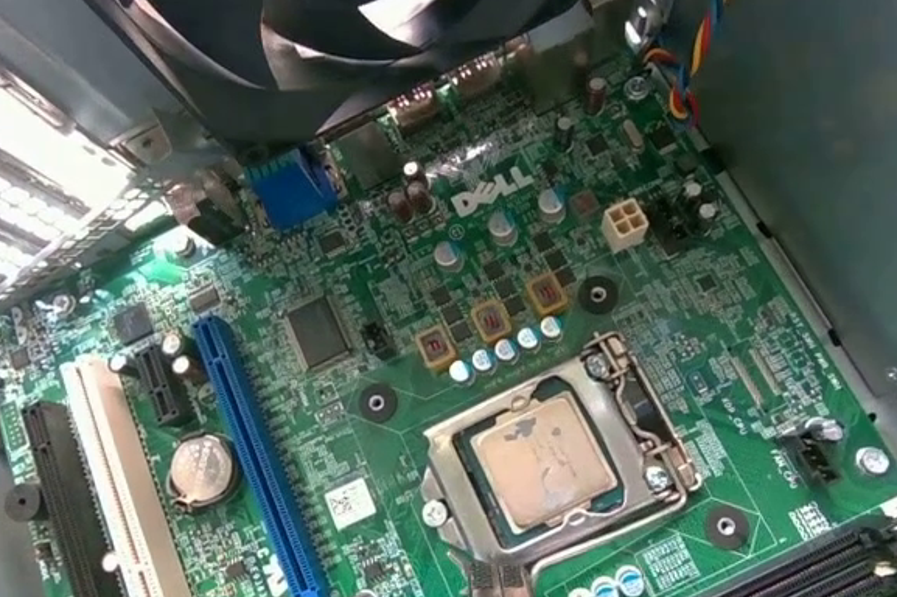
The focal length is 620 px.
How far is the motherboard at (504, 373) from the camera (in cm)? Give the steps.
Physical size ≈ 24.5 cm
Edges: (44, 581), (766, 256)
Size in the image = √((766 − 44)² + (581 − 256)²) = 792 px
Depth = focal length × physical size / size in the image = 620 × 24.5 / 792 = 19.2 cm
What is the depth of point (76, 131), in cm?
16.3
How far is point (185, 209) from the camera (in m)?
0.184
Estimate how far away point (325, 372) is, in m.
0.194
